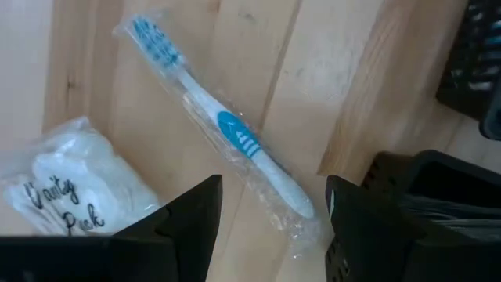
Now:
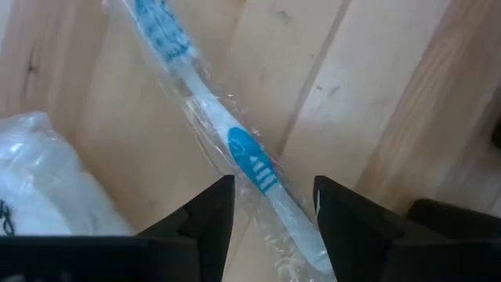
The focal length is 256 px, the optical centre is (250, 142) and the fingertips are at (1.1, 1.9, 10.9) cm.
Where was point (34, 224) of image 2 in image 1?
[91, 195]
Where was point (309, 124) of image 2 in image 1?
[282, 102]
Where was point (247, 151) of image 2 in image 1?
[234, 128]
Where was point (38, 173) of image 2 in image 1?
[88, 159]
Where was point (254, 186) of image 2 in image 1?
[243, 154]
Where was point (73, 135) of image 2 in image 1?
[107, 129]
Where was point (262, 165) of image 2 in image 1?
[247, 137]
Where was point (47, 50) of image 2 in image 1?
[78, 71]
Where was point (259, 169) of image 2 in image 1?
[245, 140]
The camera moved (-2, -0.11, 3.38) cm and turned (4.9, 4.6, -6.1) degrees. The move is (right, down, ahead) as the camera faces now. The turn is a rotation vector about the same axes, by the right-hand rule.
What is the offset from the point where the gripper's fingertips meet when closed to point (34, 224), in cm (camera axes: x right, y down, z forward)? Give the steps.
Match in image 1: (91, 195)
Lens distortion: small
With the camera's turn undone = (91, 195) rotated by (-4.9, -4.6, 6.1) degrees = (51, 202)
Parallax in y = 202 - 224 = -22 px
Pixels from centre = 202 - 142 = 60 px
Depth = (focal length · move down - pixels from centre · move ahead) / parallax = (256 · (-0.11) - 60 · 3.38) / (-22) = (-28.16 - 202.8) / (-22) = -230.96 / (-22) = 10.5 cm
Right of the camera = (x - centre x) · depth / focal length = (34 - 250) · 10.5 / 256 = -8.9 cm
Down from the camera = (y - centre y) · depth / focal length = (224 - 142) · 10.5 / 256 = 3.4 cm
From the fingertips = (right, down, depth) - fingertips = (-8.9, 3.4, 10.5) - (1.1, 1.9, 10.9) = (-10.0, 1.5, -0.4) cm
Would closing now pinch that exact spot? no
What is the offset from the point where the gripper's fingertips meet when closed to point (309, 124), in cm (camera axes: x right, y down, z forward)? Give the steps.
Match in image 1: (282, 102)
Lens distortion: small
With the camera's turn undone = (282, 102) rotated by (-4.9, -4.6, 6.1) degrees = (264, 127)
Parallax in x = 264 - 309 = -45 px
Pixels from centre = 264 - 250 = 14 px
Depth = (focal length · move right - pixels from centre · move ahead) / parallax = (256 · (-2) - 14 · 3.38) / (-45) = (-512 - 47.32) / (-45) = -559.32 / (-45) = 12.4 cm
Right of the camera = (x - centre x) · depth / focal length = (309 - 250) · 12.4 / 256 = 2.9 cm
Down from the camera = (y - centre y) · depth / focal length = (124 - 142) · 12.4 / 256 = -0.9 cm
From the fingertips = (right, down, depth) - fingertips = (2.9, -0.9, 12.4) - (1.1, 1.9, 10.9) = (1.8, -2.8, 1.5) cm
Would closing now pinch that exact spot? no
